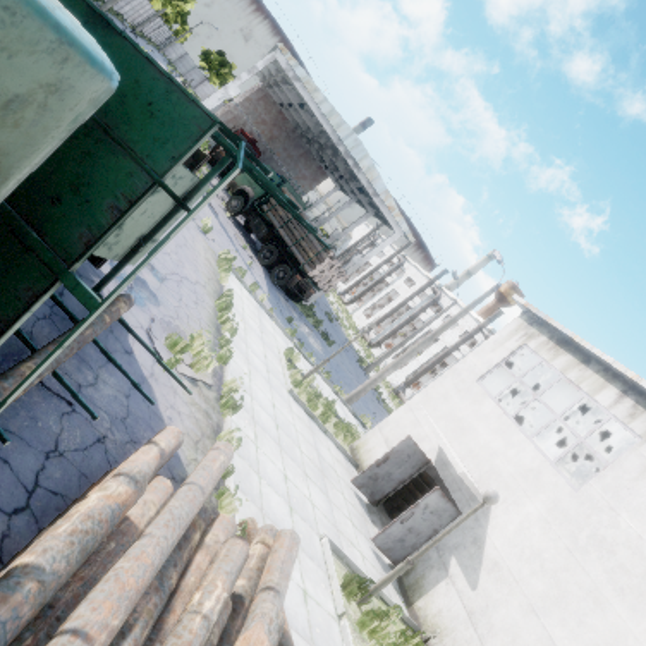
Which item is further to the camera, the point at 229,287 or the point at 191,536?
the point at 229,287

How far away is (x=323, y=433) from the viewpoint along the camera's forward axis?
18.3 meters

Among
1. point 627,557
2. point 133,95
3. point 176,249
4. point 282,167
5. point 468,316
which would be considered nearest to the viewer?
point 133,95

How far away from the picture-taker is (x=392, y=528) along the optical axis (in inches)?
585

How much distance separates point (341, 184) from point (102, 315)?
4345cm

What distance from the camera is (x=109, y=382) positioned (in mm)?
8522

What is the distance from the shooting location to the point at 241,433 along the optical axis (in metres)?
11.9

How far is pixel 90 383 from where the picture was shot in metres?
8.05

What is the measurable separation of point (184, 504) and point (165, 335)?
5803 mm

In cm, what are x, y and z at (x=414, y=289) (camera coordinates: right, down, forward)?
(1154, -447, 6721)

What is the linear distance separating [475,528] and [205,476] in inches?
378

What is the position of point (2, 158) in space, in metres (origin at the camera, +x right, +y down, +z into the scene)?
(-1.90, -1.00, 3.35)

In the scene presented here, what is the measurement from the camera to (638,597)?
1106 centimetres

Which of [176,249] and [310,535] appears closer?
[310,535]

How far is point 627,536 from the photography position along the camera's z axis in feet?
39.1

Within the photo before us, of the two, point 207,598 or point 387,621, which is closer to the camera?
point 207,598

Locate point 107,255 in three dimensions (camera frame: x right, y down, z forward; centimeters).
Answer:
(-353, -120, 939)

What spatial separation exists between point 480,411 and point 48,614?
14693 millimetres

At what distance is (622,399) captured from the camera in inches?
561

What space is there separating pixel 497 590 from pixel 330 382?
13.8 meters

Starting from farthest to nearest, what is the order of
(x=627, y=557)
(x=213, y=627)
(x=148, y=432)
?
(x=627, y=557), (x=148, y=432), (x=213, y=627)

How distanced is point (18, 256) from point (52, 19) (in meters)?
2.08

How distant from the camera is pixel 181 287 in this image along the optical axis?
48.2ft
